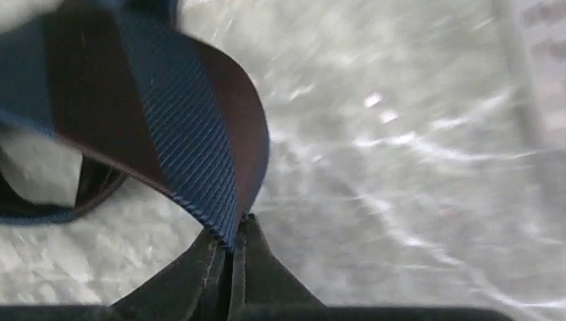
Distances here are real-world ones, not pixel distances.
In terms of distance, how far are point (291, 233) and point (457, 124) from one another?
0.301 ft

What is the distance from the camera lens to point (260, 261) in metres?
0.101

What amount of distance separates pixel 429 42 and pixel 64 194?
17.7 centimetres

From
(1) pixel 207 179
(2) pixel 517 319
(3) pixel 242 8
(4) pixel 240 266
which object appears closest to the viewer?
(4) pixel 240 266

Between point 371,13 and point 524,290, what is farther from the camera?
point 524,290

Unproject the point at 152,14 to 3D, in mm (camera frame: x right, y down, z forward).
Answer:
(-55, -61, 203)

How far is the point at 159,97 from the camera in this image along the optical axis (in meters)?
0.131

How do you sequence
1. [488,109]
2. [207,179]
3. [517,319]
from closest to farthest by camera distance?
[207,179], [488,109], [517,319]

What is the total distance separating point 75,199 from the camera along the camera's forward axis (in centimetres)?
21.7

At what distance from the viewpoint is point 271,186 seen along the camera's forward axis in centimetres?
22.6

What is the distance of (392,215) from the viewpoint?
9.28 inches

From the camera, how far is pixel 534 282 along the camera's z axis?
0.250 m

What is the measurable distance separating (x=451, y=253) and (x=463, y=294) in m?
0.023

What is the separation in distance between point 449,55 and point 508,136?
48 millimetres

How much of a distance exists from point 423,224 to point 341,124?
0.063 m

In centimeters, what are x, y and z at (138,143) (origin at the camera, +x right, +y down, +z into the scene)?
(-3.6, -0.4, 12.2)

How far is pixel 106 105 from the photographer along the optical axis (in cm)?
12.6

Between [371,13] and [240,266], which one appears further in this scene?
[371,13]

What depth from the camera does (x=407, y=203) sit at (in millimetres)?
236

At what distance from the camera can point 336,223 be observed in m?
0.233

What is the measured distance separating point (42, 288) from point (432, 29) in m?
0.213

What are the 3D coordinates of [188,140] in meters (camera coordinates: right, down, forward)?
(-0.025, -0.005, 0.127)

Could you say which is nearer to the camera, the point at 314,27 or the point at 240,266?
the point at 240,266
